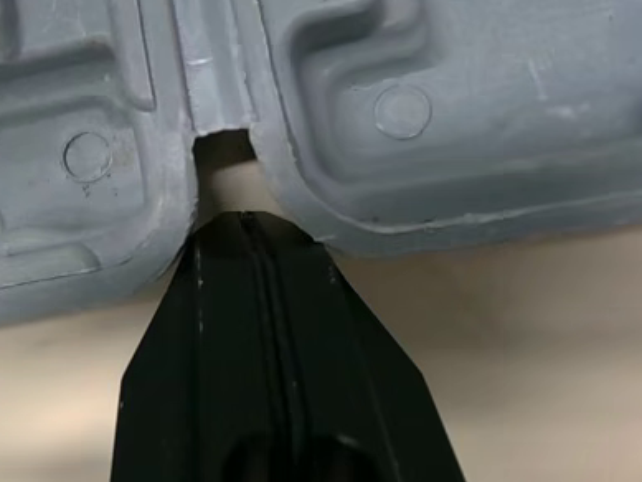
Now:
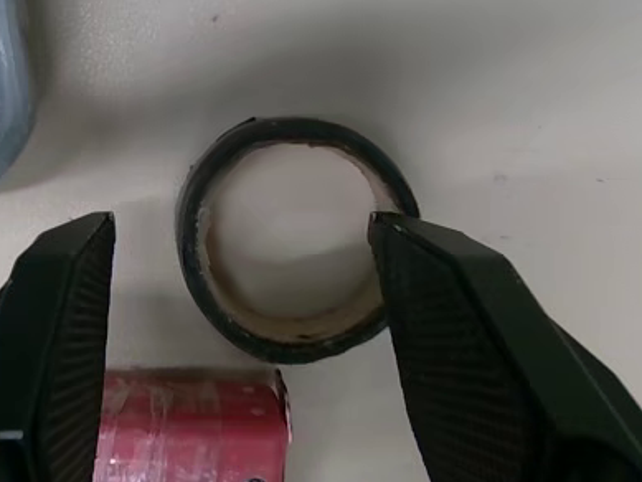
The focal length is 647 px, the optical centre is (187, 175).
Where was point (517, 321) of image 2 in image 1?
on the gripper
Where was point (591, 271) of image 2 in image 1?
out of view
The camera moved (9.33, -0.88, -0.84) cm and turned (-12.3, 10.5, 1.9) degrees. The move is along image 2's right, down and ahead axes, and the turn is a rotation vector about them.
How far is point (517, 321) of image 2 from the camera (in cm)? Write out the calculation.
In image 1: it moves with the camera, so can't triangulate
Estimated depth ≈ 6.8 cm
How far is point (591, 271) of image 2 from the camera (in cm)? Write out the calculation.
In image 1: out of view, so can't triangulate
Estimated depth ≈ 11.0 cm
